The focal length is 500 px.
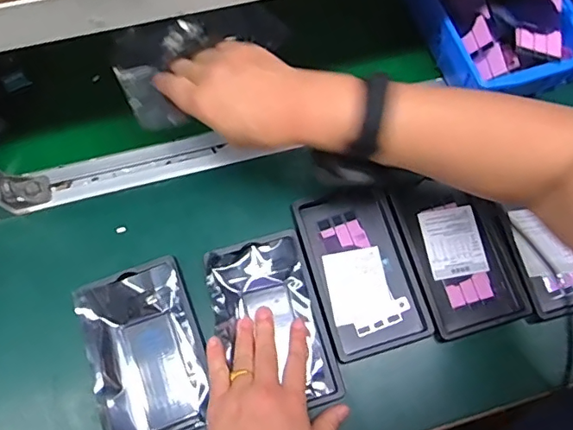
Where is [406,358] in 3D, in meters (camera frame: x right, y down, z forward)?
(0.116, 0.139, 0.482)

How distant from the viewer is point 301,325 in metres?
0.457

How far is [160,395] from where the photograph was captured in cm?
43.9

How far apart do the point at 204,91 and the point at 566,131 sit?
26.2 cm

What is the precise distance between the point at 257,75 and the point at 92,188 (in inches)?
9.15

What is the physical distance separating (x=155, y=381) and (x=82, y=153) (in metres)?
0.246

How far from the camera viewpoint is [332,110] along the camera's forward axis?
36.5 cm

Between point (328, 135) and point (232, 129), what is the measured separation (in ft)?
0.236

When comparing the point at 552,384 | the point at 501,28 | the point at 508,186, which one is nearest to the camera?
the point at 508,186

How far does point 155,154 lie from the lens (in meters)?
0.535

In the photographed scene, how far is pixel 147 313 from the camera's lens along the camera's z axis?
0.466m

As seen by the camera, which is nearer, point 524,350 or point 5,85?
point 524,350

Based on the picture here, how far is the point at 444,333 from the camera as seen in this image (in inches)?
17.64

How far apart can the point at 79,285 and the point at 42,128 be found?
0.171m

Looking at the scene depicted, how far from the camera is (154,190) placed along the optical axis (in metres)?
0.508

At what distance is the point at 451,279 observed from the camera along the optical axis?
1.567 feet

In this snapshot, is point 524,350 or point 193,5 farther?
point 524,350

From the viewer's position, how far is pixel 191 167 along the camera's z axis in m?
0.515

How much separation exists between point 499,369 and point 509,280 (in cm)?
8.5

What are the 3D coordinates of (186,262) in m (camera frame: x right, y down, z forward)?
(-0.097, 0.046, 0.492)

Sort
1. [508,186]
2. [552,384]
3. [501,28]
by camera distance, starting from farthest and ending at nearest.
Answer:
[501,28], [552,384], [508,186]

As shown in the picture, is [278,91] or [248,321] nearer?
[278,91]

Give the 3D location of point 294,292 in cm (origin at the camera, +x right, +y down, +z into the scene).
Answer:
(0.8, 7.2, 46.9)
